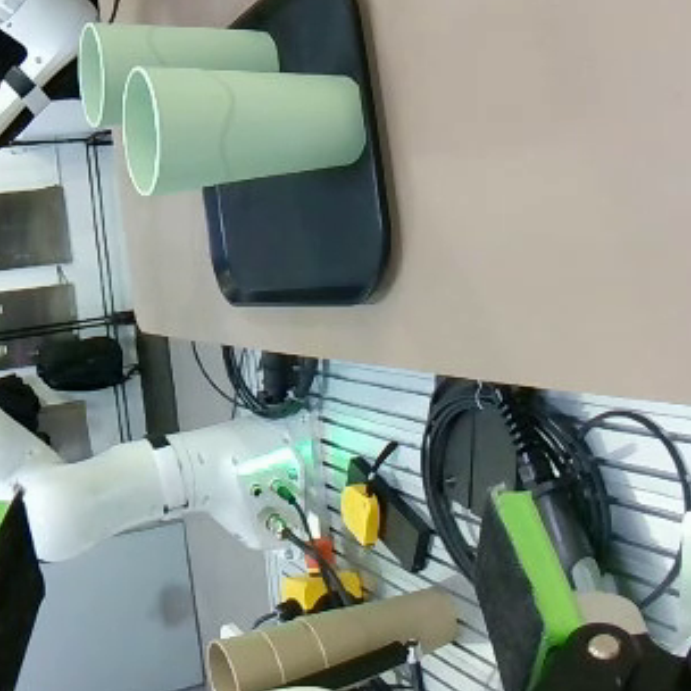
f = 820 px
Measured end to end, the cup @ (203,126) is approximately 17.1 cm.
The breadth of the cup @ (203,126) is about 7.2 cm.
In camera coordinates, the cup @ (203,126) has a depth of 51.3 cm.
